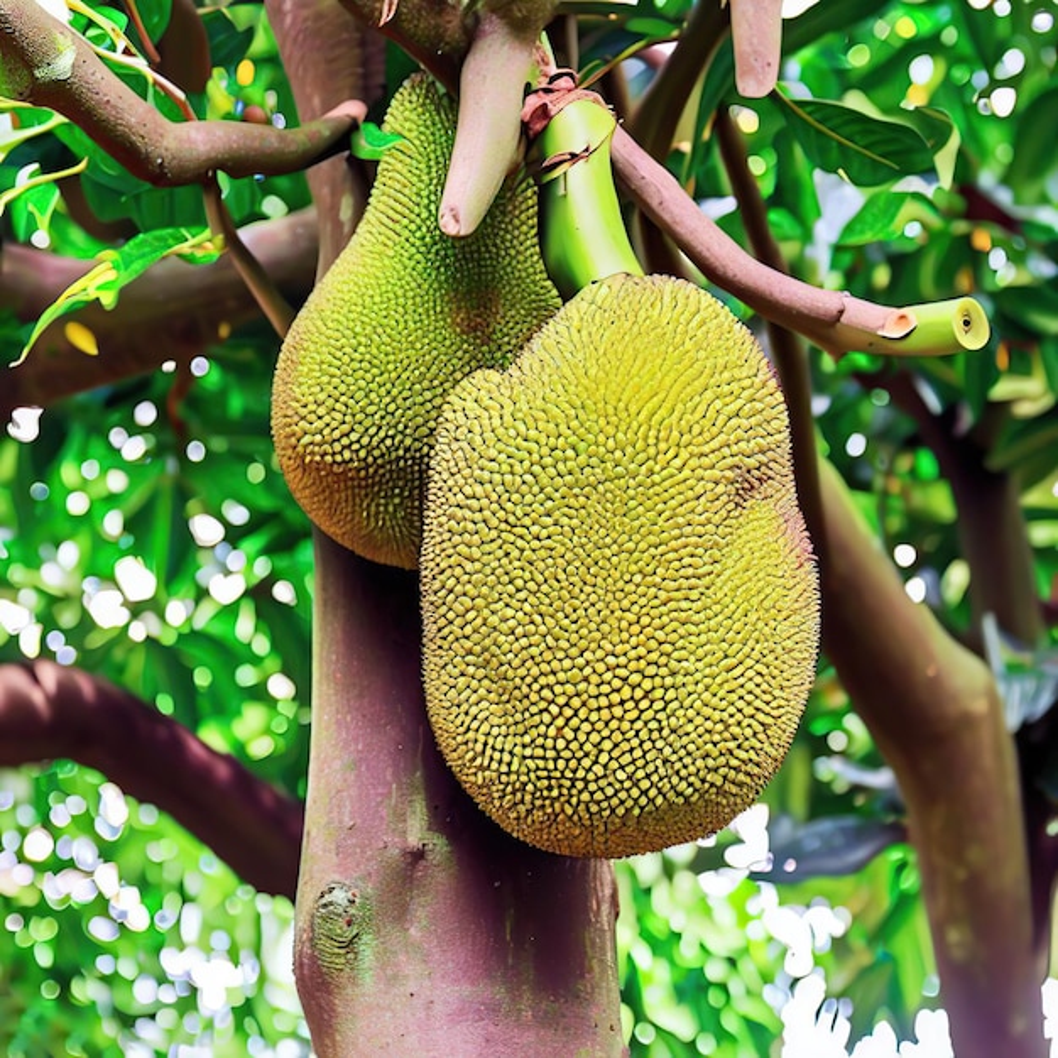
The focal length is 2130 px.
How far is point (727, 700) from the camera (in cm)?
145.5
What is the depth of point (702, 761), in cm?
145.2
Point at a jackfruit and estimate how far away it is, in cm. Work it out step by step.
Position in the image: (619, 575)
Edge pixels: (604, 854), (634, 281)
Size in the image = √((634 - 604)² + (854 - 281)²) = 574 px
Real size ≈ 40.1 cm
Depth = focal length · real size / size in the image = 2130 · 40.1 / 574 = 148.8 cm
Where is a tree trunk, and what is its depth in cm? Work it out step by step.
Position in the image: (426, 869)
Edge pixels: (320, 534), (507, 1057)
Size in the image = √((507 - 320)² + (1057 - 534)²) = 555 px
Real size ≈ 42.8 cm
Depth = focal length · real size / size in the image = 2130 · 42.8 / 555 = 164.3 cm
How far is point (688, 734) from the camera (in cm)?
144.9
